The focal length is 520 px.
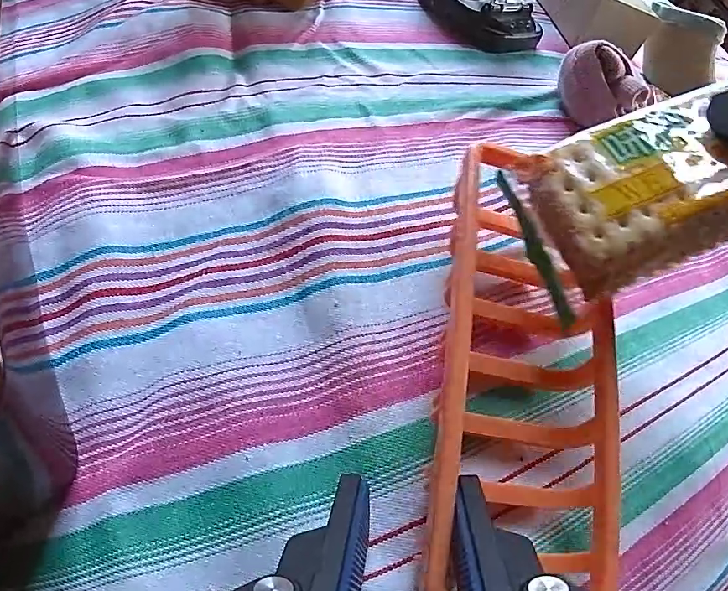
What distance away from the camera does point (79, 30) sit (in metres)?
0.201

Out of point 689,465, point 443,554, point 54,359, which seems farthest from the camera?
point 689,465

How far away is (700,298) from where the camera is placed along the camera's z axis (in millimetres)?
189

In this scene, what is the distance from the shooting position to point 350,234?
16.2 centimetres

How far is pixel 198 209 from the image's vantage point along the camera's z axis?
0.513ft

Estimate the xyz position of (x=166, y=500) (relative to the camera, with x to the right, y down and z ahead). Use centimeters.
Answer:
(-4.8, 4.7, 10.9)

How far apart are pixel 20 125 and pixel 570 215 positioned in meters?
0.197

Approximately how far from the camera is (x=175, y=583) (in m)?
0.098

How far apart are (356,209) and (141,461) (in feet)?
0.335

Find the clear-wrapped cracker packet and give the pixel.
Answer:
(658,200)

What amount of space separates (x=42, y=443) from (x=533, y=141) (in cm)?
21.6

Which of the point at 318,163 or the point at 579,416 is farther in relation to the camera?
the point at 318,163

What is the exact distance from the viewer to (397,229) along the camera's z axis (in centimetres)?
16.8

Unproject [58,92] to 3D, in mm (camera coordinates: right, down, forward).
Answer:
(-127, -87, 176)

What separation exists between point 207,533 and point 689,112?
16.9 centimetres

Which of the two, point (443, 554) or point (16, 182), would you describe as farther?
point (16, 182)

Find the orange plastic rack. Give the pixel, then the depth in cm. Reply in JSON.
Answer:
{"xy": [525, 373], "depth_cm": 13.9}

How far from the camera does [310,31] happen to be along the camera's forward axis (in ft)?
0.759

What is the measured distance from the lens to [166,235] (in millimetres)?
149
